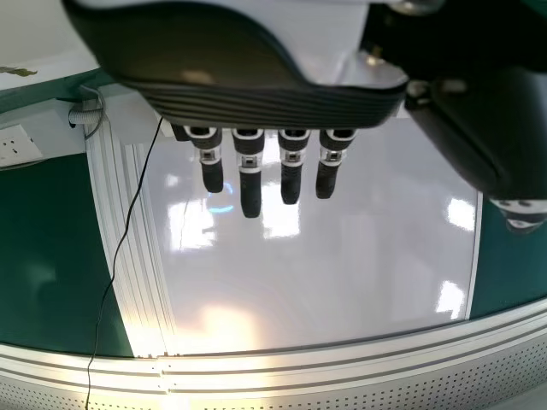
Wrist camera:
The distance from the surface at (118, 206) to the surface at (156, 246) is 8.6 centimeters.
The scene depth at the surface at (126, 174) is 46.7 centimeters.
The range from the camera to the surface at (156, 246) is 49.3 centimeters.
The actual distance between the surface at (360, 157) and the surface at (126, 174) is close to 34.4 centimeters.
